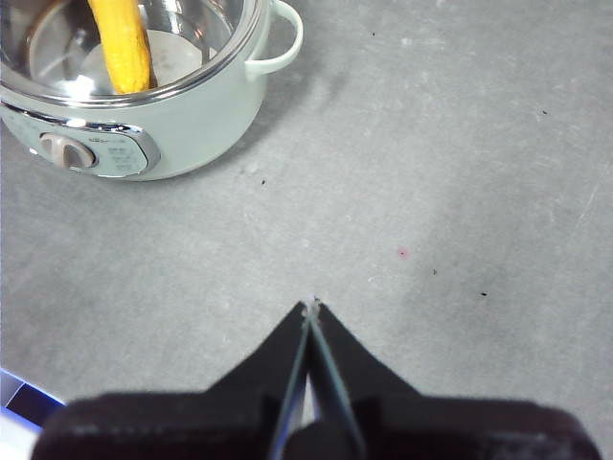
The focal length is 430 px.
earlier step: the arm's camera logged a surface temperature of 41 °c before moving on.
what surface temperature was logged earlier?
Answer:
41 °c
How much larger is the depth of the surface at [376, 91] than that of the pot @ [191, 125]? Measure in cm. Answer in JSON.
Answer:
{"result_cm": 14.7}
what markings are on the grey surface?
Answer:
it has small dark specks and a little pinkish-red spot scattered on it.
Length of the straight line joining the corn @ [119, 43] and the pot @ [191, 125]? Measure in cm. Answer in JSON.
Answer:
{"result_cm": 8.8}
Distance between the surface at [193, 348] and the surface at [72, 128] please
Measure in cm. Answer in JSON.
Answer:
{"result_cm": 20.3}
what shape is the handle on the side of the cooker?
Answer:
it's a rounded loop that curves out from the side.
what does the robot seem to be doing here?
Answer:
probably moving the yellow food into or out of the pot
What is the range offset of the surface at [424, 171] behind the surface at [72, 128]? Measure in cm. Answer in JSON.
Answer:
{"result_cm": 15.6}
